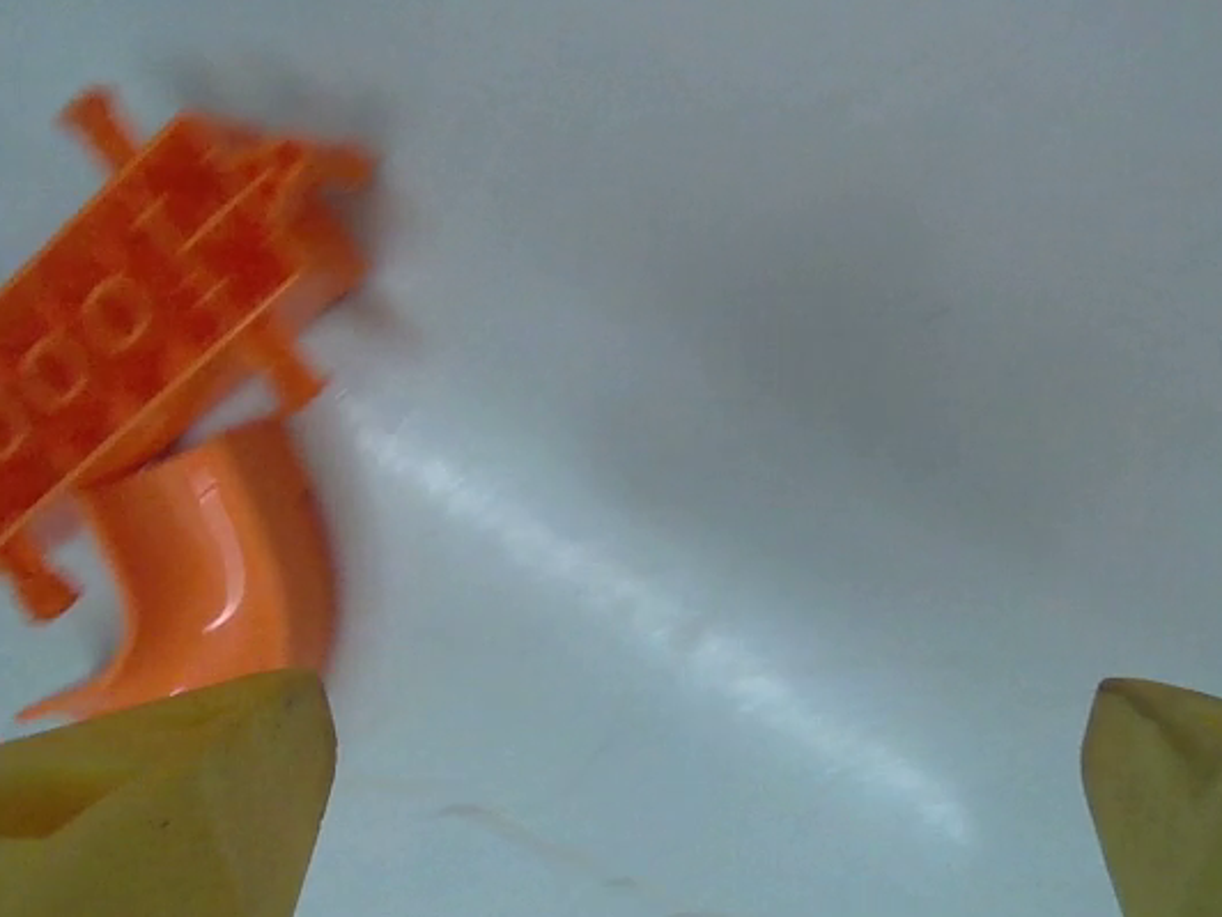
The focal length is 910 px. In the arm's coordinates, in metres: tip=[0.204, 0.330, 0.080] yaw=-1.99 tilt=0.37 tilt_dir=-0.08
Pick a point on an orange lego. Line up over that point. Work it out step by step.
Orange lego: pixel (180, 283)
Going straight down, the gripper lands at: (757, 545)
Error right in the image ≈ -0.092 m
Error up in the image ≈ 0.045 m
Image right, in the arm's axes = (cos(yaw), sin(yaw)) = (cos(-1.99), sin(-1.99)) = (-0.407, -0.913)
Image up, in the arm's axes = (-sin(yaw), cos(yaw)) = (0.913, -0.407)
Move = error right × image right + error up × image up = -0.092 × (-0.407, -0.913) + 0.045 × (0.913, -0.407) = (0.079, 0.066) m
New position = tip + move = (0.204, 0.330) + (0.079, 0.066) = (0.283, 0.396) m
Length of the move = √(0.079² + 0.066²) = 0.103 m
Lined up to begin with (within 0.02 m)? 0.103 ≥ 0.02, so no
